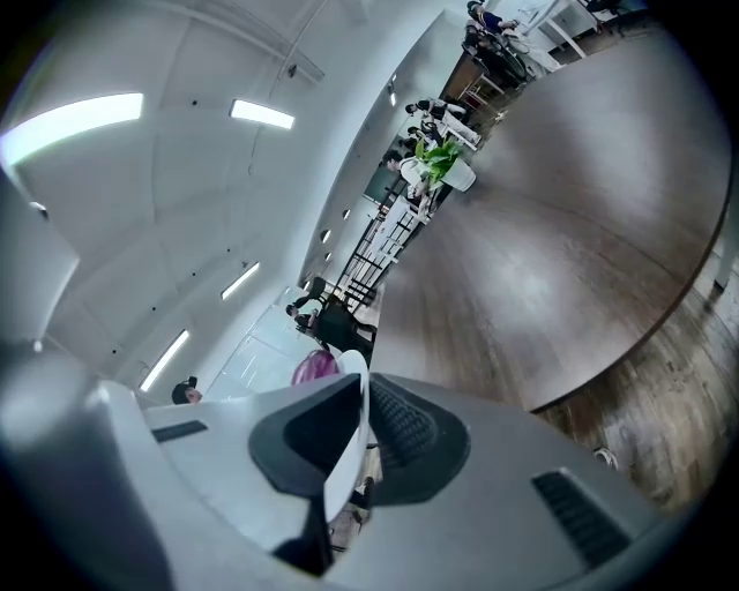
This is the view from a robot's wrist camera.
The distance between the lens and the eggplant seen at (312, 368) is 0.14 m.
Point (224, 364) has a depth from the camera of 3.15 m.
Between point (478, 329) and point (365, 290), the nearer to the camera turns out to be point (478, 329).
